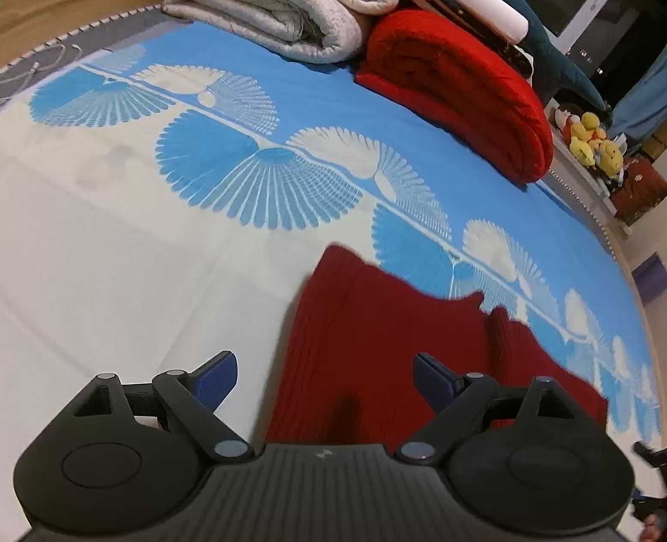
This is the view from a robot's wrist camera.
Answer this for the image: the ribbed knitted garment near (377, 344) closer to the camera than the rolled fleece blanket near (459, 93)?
Yes
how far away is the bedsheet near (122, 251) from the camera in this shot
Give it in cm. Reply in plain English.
Roughly 23.9 centimetres.
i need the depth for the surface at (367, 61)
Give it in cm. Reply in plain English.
Depth: 63.4 centimetres.
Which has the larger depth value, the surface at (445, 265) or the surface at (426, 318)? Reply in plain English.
Farther: the surface at (445, 265)
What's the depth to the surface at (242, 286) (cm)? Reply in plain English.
The depth is 27.5 centimetres.
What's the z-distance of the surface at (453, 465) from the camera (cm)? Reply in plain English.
Around 5.3 centimetres.
